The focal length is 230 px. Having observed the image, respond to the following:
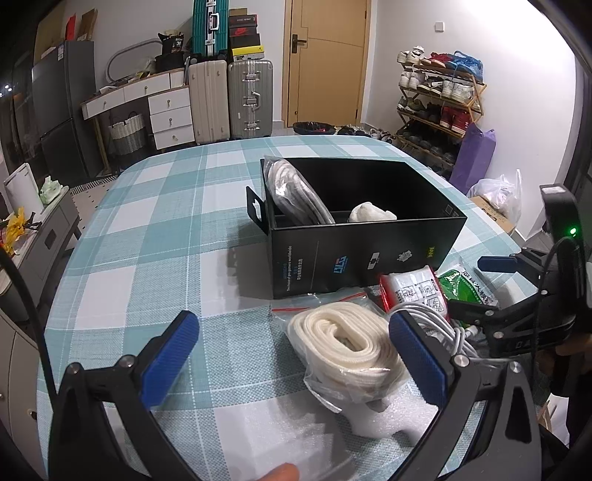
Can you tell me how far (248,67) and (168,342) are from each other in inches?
72.96

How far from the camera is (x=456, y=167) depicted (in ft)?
3.62

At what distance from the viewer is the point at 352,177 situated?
0.812 feet

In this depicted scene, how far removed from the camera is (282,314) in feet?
0.57

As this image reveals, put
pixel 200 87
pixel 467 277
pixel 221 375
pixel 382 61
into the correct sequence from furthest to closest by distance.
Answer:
pixel 382 61, pixel 200 87, pixel 467 277, pixel 221 375

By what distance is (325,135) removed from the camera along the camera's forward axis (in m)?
0.55

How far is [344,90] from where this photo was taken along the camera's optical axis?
202.8 cm

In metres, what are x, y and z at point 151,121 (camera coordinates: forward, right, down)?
(1.334, -1.133, -0.984)

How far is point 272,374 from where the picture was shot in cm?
13.8

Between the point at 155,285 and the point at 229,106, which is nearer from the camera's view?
the point at 155,285

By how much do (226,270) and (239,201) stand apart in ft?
0.40

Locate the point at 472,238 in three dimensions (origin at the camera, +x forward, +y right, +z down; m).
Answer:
(0.262, 0.265, -0.011)

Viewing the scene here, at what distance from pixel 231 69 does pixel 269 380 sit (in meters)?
1.88

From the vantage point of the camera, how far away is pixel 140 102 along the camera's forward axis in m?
1.34

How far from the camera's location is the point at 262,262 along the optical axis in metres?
0.21

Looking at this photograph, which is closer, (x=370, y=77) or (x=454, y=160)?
(x=454, y=160)

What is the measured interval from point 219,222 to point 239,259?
0.07 metres

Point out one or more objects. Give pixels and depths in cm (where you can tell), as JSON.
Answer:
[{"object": "green medicine sachet", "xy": [464, 287], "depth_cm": 17.9}, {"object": "coiled white cable", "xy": [440, 326]}, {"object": "red-edged white pouch", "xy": [411, 289], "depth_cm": 16.7}, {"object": "open black box", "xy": [355, 255], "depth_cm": 16.4}, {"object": "teal-and-white checked table", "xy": [155, 237], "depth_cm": 23.5}, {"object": "white foam sheet", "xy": [376, 421], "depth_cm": 9.5}]
